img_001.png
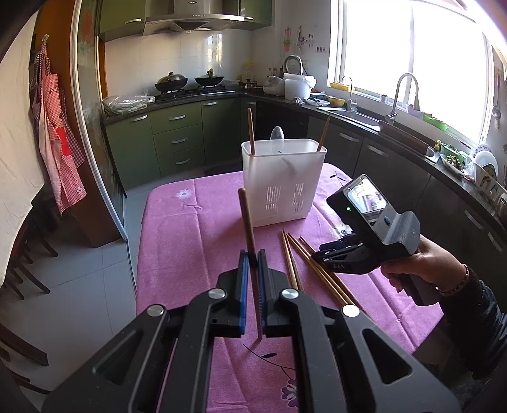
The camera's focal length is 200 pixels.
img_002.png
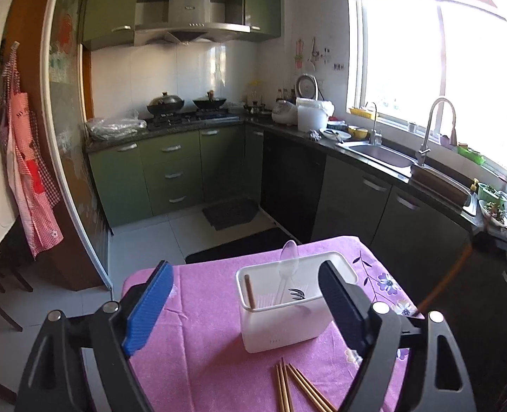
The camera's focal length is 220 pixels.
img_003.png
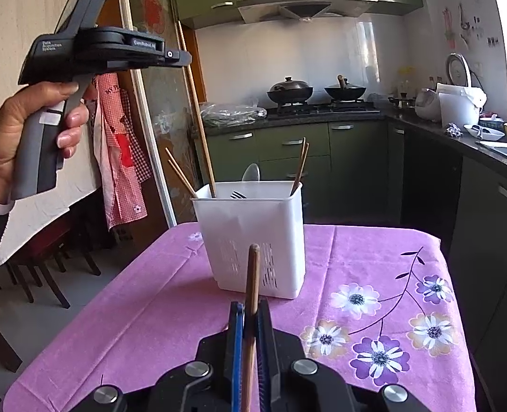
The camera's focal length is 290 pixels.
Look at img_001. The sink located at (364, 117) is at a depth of 111.8 centimeters.
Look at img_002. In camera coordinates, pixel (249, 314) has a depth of 20.6 centimeters.
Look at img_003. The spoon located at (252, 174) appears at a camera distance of 41.1 centimeters.
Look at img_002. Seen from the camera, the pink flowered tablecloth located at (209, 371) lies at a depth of 25.5 centimeters.
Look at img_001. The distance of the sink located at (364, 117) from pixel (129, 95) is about 204.4 centimeters.
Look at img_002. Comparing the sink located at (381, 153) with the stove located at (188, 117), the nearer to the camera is the sink.
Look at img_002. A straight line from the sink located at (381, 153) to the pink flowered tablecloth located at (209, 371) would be 135.0 centimeters long.
